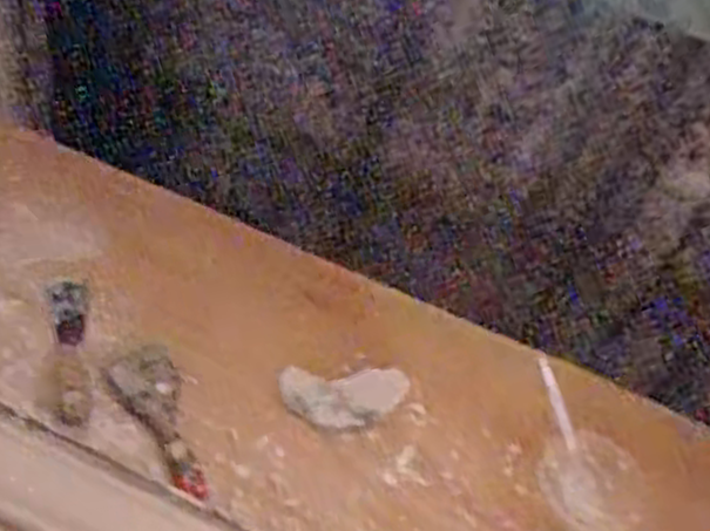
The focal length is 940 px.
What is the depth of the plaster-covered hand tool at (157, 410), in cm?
84.1
